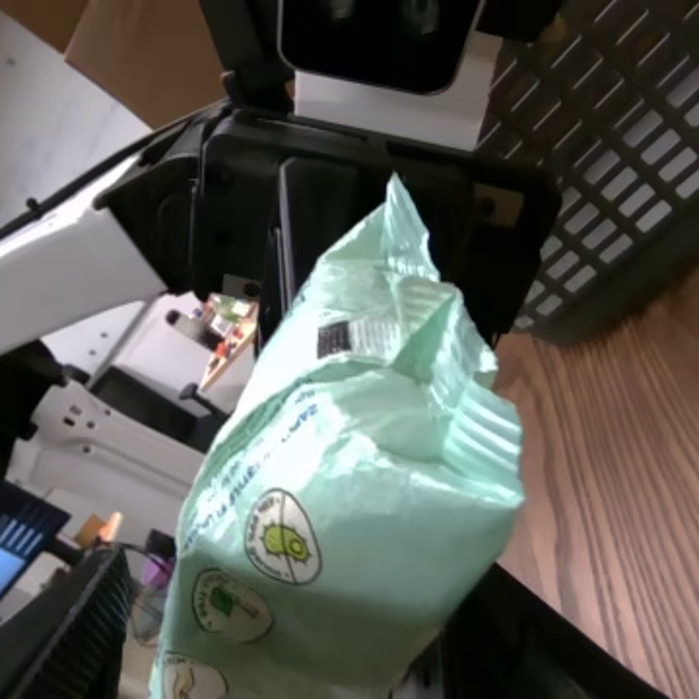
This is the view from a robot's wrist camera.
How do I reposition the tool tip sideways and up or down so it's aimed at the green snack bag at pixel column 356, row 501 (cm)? right by 0.8 cm / up by 2.6 cm
